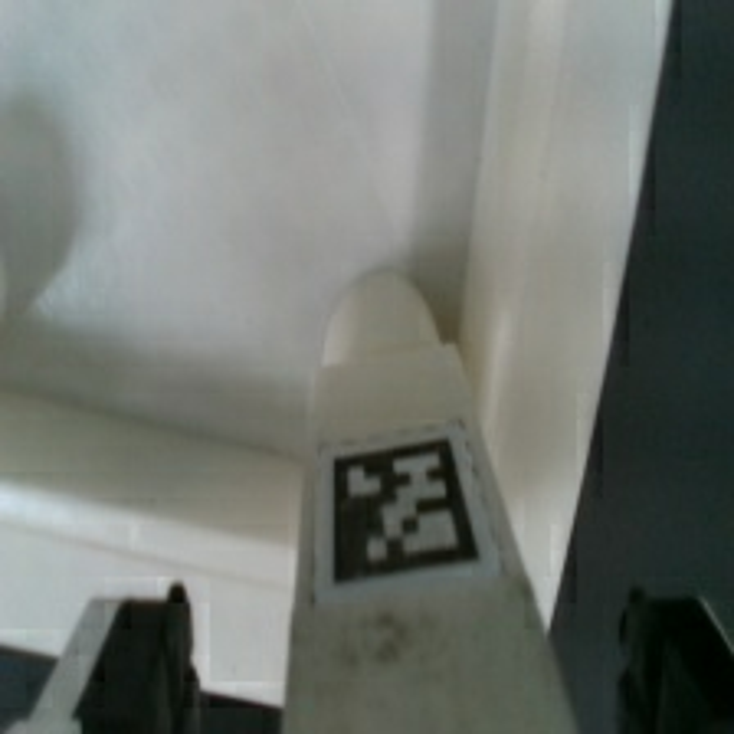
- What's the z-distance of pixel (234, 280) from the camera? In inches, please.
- 5.4 in
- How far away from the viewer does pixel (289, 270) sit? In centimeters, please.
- 13.7 cm
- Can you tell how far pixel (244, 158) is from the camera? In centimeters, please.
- 13.0 cm
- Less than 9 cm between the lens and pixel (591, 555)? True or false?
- False
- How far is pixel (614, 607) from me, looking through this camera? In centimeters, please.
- 16.7 cm
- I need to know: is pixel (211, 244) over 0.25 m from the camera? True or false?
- False
